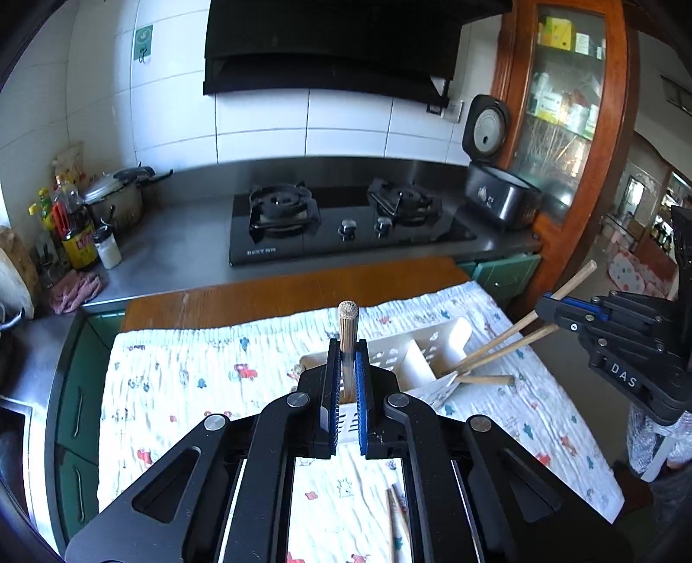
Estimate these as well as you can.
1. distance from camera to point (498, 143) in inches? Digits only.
37.2
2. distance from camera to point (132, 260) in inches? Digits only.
21.4
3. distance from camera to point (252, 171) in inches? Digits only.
34.1
